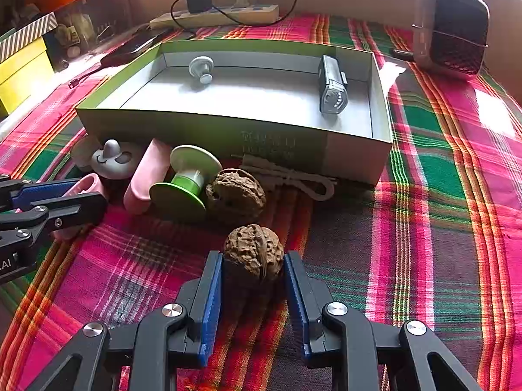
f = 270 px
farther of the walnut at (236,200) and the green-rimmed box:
the green-rimmed box
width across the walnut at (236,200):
3.0cm
